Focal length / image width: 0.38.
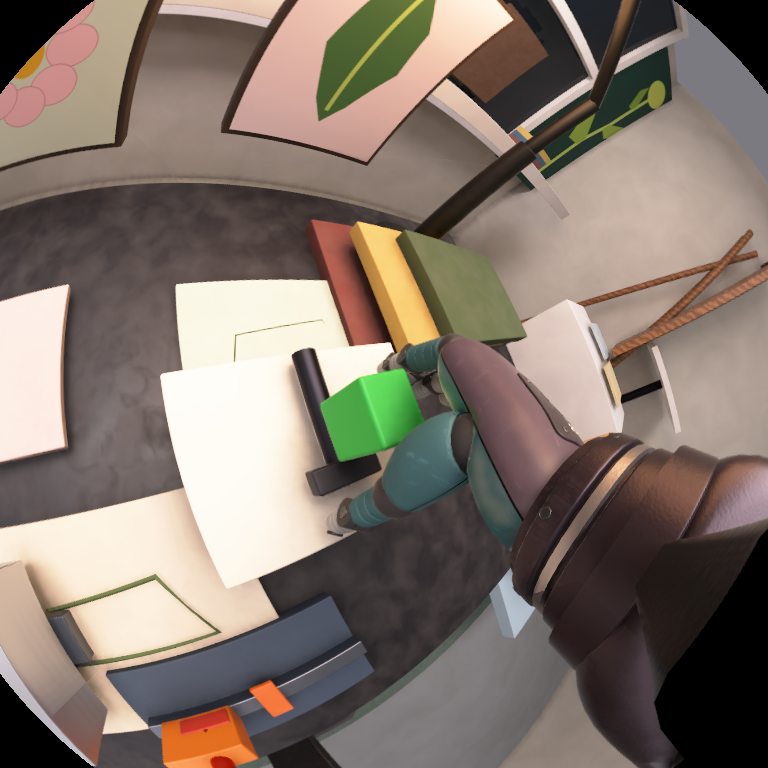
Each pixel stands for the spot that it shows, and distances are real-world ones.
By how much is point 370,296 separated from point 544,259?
2268 mm

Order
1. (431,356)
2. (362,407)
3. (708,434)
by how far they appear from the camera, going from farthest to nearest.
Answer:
1. (708,434)
2. (431,356)
3. (362,407)

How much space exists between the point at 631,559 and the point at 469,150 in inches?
90.18

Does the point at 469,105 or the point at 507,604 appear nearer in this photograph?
the point at 469,105

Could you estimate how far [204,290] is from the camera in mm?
279

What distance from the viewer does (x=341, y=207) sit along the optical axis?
19.80 inches

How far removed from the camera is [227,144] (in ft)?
3.135

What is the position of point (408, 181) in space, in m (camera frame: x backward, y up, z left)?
(-1.714, 1.443, -0.175)

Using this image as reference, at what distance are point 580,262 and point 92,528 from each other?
266.6 cm

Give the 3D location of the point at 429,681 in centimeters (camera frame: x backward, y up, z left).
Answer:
(-93.9, -157.3, -24.1)

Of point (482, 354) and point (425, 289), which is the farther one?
point (425, 289)

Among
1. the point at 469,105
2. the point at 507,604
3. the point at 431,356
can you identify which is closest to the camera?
the point at 431,356

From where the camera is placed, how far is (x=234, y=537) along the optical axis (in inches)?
5.54

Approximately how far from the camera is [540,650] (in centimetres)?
147.5

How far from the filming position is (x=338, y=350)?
9.25 inches

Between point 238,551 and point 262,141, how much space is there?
1715 millimetres

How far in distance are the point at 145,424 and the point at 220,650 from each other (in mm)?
229

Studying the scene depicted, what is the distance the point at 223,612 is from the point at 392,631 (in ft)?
0.699

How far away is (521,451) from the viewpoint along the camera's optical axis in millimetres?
74

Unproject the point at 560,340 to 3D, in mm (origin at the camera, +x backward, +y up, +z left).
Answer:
(-1150, 199, -809)

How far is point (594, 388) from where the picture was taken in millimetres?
1058

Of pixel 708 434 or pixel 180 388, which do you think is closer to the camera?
pixel 180 388

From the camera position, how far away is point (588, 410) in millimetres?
1091
